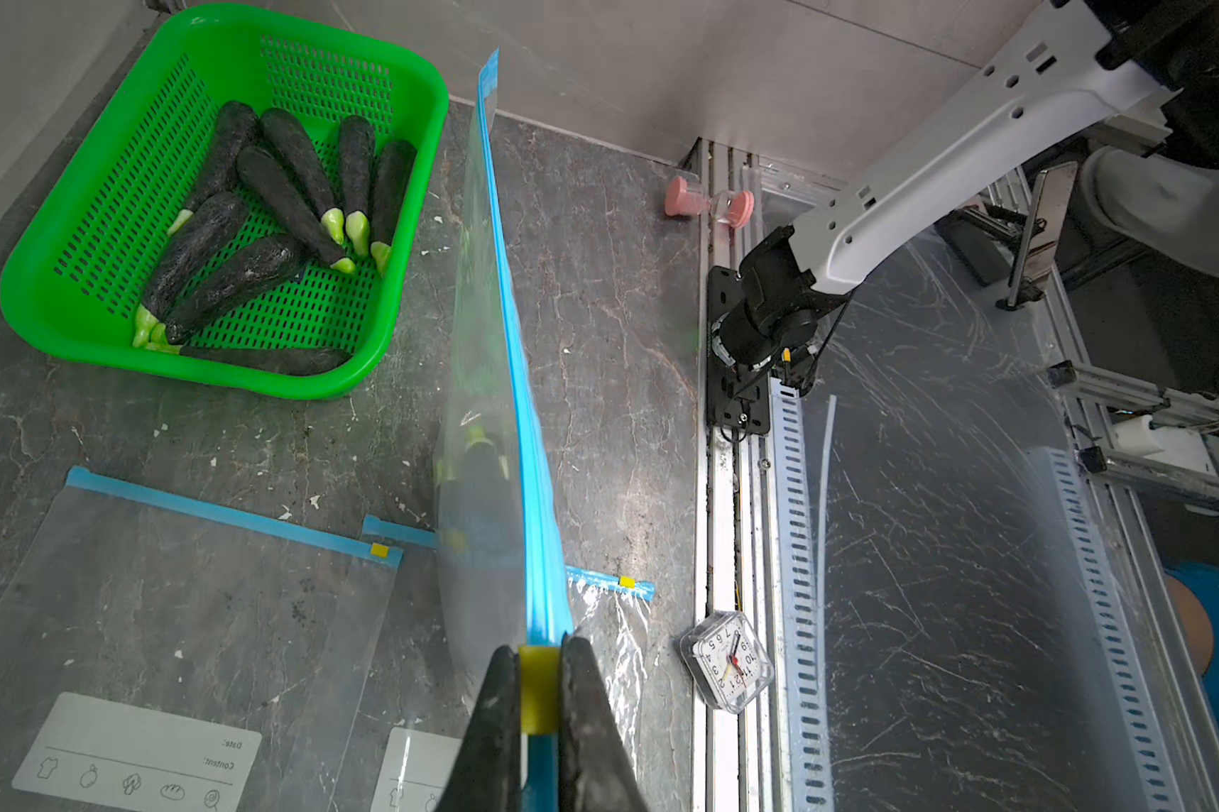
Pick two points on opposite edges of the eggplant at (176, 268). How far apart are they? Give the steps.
Physical span ≈ 14.1 cm
Edge pixels: (134, 320), (237, 195)
Span in pixels = √((237 - 134)² + (320 - 195)²) = 162 px
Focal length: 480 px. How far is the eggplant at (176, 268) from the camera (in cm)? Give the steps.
Distance = focal length × physical span / span in pixels = 480 × 14.1 / 162 = 41.8 cm
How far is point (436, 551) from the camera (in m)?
0.408
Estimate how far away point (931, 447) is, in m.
0.558
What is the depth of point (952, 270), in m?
0.683
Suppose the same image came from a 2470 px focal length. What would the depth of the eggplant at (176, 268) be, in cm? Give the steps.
Distance = focal length × physical span / span in pixels = 2470 × 14.1 / 162 = 215.0 cm
